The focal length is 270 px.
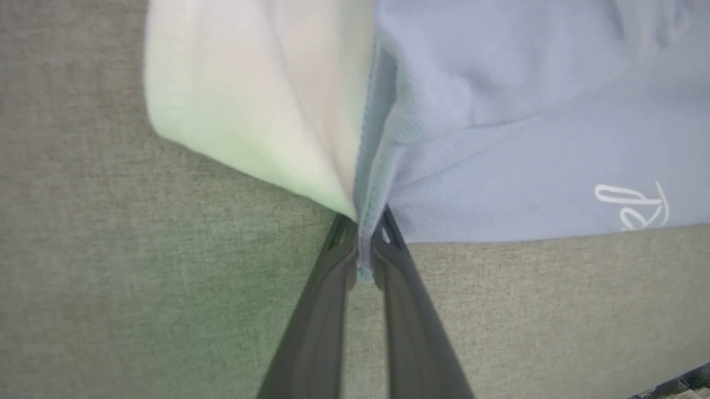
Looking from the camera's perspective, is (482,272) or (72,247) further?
(482,272)

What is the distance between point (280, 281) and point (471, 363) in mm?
93

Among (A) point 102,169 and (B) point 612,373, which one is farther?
(B) point 612,373

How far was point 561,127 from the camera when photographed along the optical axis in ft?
0.353

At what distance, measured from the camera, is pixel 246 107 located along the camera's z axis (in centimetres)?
8.3

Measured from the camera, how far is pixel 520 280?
0.116 metres

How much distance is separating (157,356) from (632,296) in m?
0.216

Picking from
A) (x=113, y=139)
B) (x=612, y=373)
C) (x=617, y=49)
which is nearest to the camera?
(x=113, y=139)

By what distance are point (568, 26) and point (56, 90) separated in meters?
0.175

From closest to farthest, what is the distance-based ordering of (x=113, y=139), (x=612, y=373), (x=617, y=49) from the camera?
(x=113, y=139)
(x=617, y=49)
(x=612, y=373)

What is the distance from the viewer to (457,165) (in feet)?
0.334

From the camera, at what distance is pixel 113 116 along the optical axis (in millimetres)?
79

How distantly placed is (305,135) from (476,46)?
6.7 cm

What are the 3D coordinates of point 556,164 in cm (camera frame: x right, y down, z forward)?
(8.2, -1.0, 10.8)

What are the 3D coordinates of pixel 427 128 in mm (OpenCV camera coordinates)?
(25, -21, 91)

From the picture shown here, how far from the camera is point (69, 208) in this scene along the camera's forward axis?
8.0 cm

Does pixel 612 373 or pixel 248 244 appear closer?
pixel 248 244

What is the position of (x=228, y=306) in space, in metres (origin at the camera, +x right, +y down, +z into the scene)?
(-0.043, 0.041, 0.094)

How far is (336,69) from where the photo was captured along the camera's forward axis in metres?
0.090

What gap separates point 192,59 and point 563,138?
5.39 inches

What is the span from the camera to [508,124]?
0.103 meters

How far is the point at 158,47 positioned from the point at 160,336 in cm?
9.3

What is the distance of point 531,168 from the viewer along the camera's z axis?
0.350 ft
